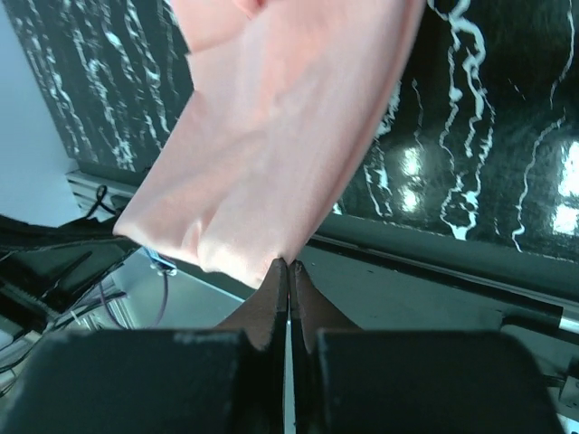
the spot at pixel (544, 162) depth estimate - 204 millimetres
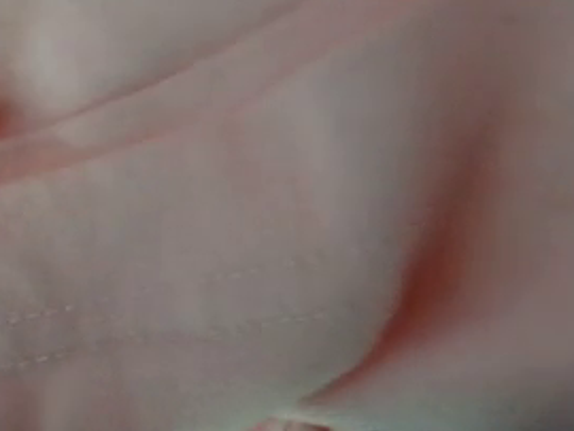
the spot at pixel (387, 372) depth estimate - 118 millimetres
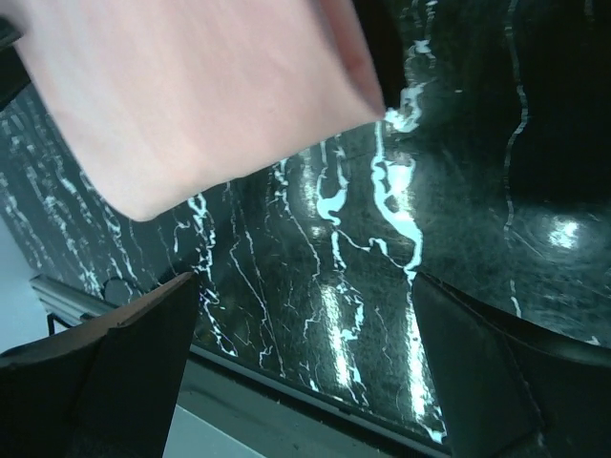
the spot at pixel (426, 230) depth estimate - 195 millimetres
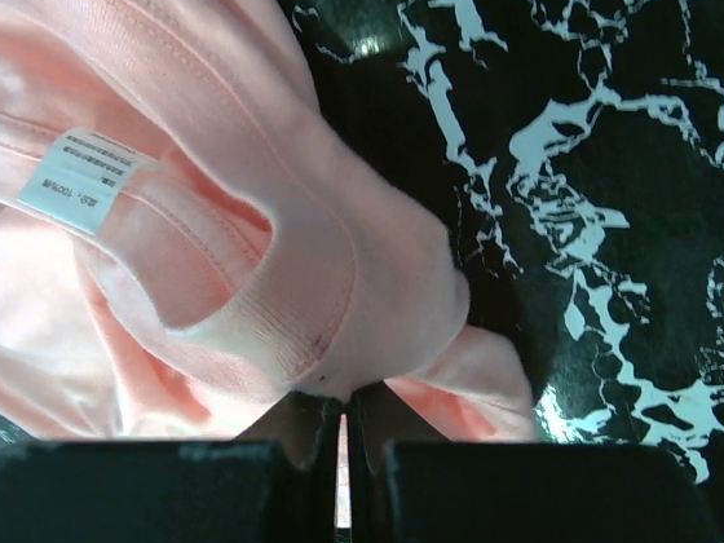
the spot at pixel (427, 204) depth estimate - 168 millimetres
